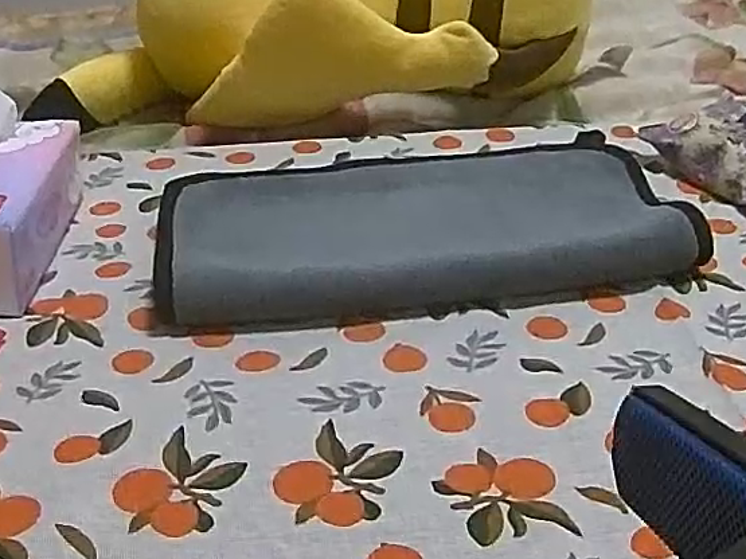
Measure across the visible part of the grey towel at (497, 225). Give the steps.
Physical size: about 29.9 cm
Edge pixels: (154, 262), (694, 205)
Size in the image = sqrt((694 - 154)^2 + (262 - 205)^2) = 543 px
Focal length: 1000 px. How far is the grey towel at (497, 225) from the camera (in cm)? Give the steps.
Depth = focal length * physical size / size in the image = 1000 * 29.9 / 543 = 55.1 cm
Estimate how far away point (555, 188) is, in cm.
61.1
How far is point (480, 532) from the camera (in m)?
0.356
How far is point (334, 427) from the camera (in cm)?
42.5
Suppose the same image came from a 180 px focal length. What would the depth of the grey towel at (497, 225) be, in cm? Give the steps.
Depth = focal length * physical size / size in the image = 180 * 29.9 / 543 = 9.9 cm
